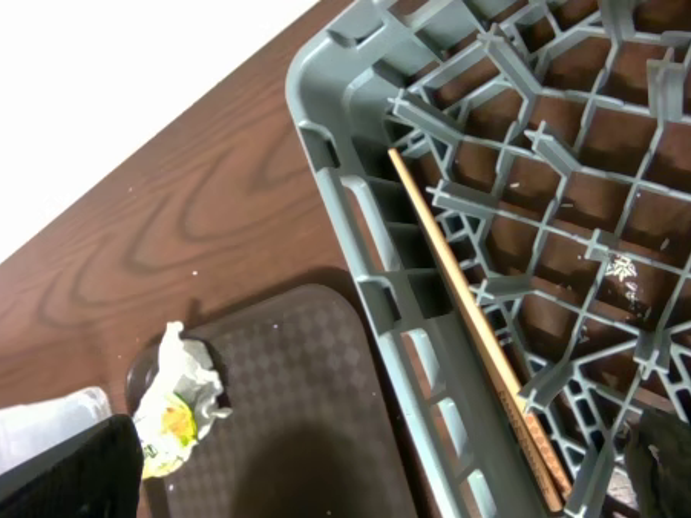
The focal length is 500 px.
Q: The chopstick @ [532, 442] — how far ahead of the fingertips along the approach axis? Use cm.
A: 15.4 centimeters
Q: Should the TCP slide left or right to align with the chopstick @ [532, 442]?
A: right
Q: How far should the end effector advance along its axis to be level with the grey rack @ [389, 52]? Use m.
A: 0.254 meters
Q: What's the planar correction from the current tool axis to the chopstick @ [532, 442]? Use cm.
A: right: 9.1 centimeters and down: 14.1 centimeters
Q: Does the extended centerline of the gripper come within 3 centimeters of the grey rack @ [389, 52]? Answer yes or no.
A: no
